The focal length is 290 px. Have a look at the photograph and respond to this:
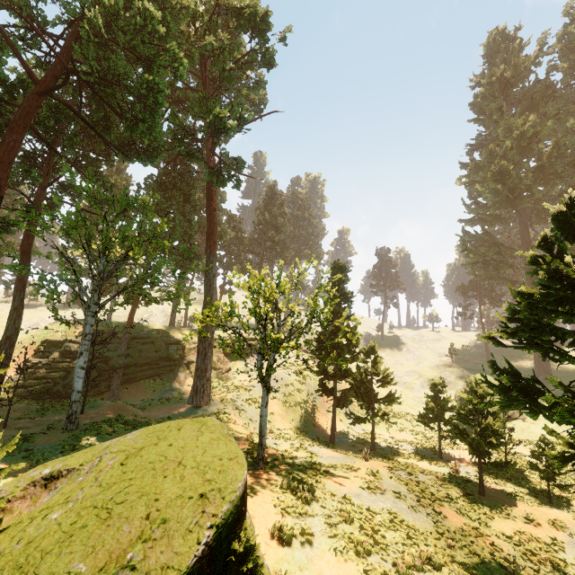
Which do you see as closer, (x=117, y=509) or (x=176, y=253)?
(x=117, y=509)

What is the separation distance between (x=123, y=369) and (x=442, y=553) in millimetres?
30800

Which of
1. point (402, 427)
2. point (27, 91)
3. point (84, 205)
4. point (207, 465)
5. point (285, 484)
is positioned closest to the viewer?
point (207, 465)

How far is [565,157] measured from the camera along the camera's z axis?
42.0m

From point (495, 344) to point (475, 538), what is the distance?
8594 millimetres

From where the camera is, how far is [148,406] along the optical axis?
27.8 m

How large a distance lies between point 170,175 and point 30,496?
108 feet

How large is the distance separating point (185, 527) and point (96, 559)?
1144 mm

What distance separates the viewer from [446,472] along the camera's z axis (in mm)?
19609

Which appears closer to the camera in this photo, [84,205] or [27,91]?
[27,91]

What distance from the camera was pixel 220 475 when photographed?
17.6 ft

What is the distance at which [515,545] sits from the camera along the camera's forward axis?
12594mm

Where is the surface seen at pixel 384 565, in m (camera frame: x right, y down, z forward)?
(3.11, 8.95, 9.25)

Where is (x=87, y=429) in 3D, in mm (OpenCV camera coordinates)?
(-12135, 8645, 17453)

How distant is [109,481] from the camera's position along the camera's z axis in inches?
212

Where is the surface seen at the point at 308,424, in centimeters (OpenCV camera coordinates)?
(196, 1275, 2675)

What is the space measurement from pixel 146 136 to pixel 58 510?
20.0m

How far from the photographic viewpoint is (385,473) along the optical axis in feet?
55.9

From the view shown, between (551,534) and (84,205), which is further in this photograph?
(84,205)

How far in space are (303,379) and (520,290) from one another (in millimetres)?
23229

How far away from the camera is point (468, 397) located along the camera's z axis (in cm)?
1150

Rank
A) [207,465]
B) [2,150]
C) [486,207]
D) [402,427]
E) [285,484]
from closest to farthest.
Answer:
1. [207,465]
2. [285,484]
3. [2,150]
4. [402,427]
5. [486,207]

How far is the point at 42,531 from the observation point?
447cm
